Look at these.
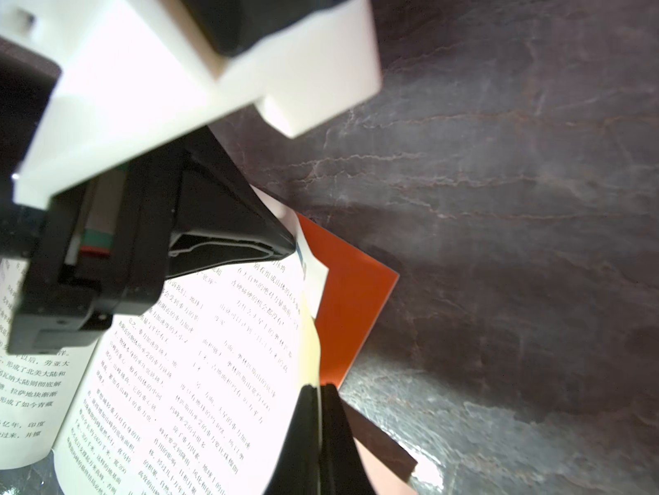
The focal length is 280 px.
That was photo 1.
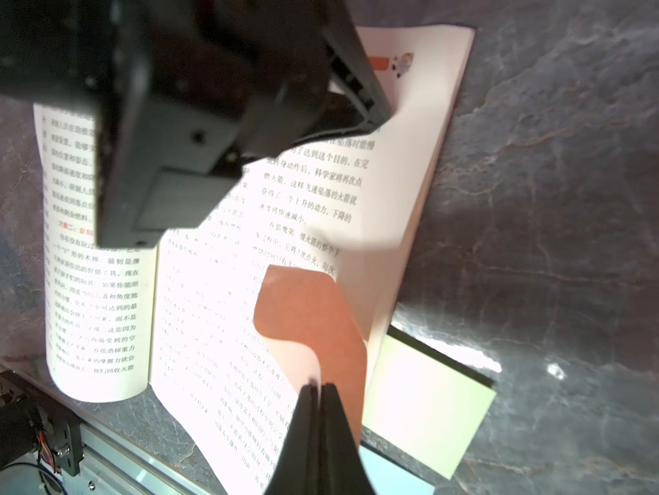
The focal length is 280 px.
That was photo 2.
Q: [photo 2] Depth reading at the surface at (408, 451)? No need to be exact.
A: Estimated at 153 millimetres.
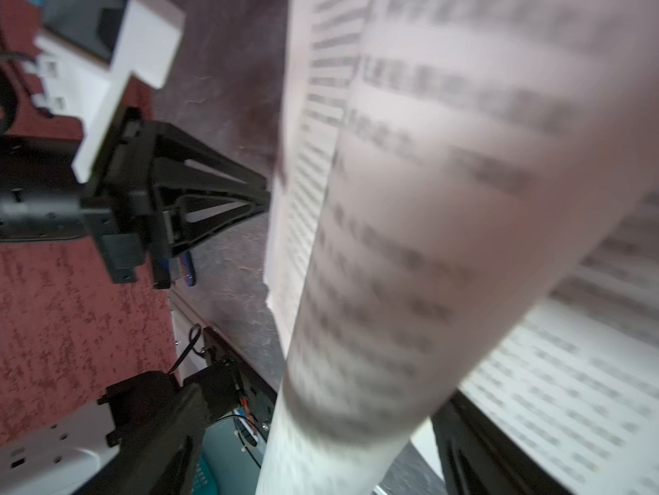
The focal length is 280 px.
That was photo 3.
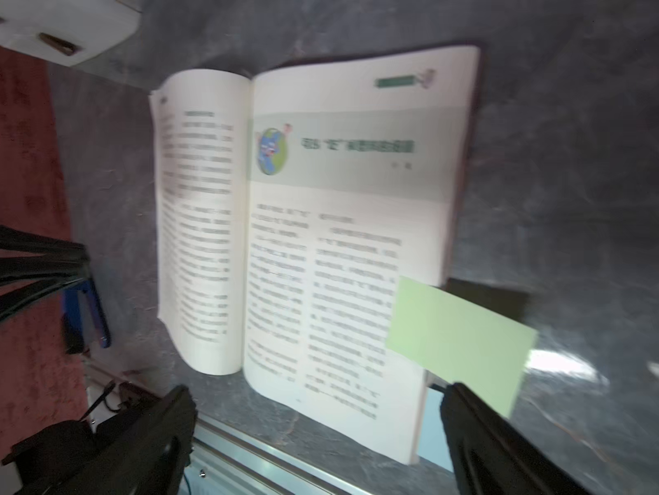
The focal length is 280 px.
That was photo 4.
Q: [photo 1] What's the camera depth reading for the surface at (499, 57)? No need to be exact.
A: 145 millimetres, roughly.
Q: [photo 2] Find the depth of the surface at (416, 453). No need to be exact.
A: The camera is 151 millimetres from the surface at (416, 453).
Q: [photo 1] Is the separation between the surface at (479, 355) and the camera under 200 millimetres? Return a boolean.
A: true
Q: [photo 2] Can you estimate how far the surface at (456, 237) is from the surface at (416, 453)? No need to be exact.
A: My estimate is 109 millimetres.
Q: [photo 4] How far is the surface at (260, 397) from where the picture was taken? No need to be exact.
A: Approximately 293 millimetres.
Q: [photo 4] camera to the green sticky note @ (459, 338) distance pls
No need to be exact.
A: Roughly 184 millimetres from the viewpoint.
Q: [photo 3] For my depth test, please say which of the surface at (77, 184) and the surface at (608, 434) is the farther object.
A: The farther one is the surface at (77, 184).
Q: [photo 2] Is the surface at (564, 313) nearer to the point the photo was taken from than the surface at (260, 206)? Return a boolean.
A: true
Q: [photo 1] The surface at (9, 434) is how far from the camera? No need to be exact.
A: 193 millimetres or so.
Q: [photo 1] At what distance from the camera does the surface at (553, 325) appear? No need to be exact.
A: Close to 129 millimetres.
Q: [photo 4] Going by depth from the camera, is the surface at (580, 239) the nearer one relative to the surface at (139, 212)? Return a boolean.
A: true
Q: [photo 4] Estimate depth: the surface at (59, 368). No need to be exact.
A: Roughly 564 millimetres from the viewpoint.
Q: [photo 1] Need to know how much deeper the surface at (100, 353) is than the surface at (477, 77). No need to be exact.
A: The gap is 65 millimetres.
